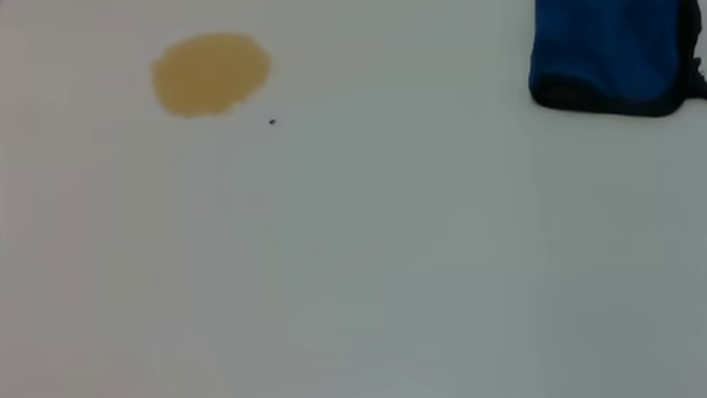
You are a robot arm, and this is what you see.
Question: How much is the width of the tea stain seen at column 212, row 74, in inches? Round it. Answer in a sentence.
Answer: I'd estimate 3 in.

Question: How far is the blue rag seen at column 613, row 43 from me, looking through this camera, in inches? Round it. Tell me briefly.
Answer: Roughly 24 in.

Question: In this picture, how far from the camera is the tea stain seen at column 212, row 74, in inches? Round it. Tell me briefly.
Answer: Somewhere near 24 in.

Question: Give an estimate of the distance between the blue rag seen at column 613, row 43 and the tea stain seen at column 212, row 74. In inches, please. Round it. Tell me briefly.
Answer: roughly 11 in

